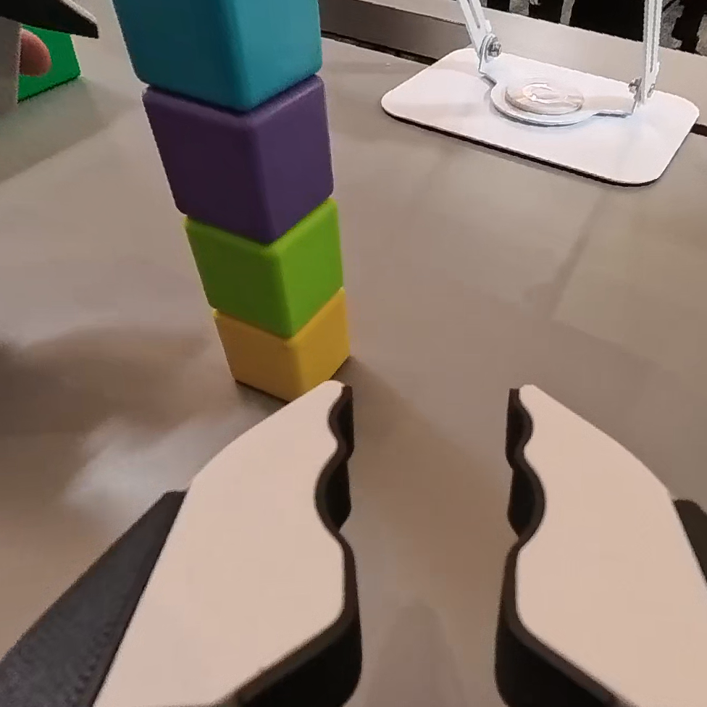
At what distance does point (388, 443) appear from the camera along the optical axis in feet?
0.820

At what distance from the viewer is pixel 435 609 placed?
0.637ft

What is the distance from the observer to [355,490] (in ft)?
0.766

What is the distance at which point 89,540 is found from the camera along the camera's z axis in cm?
22.7

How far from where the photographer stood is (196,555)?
8.3cm

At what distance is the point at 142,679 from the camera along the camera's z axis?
0.065m

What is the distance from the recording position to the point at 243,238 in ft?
0.708

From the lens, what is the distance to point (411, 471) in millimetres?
239

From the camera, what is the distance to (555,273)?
332mm
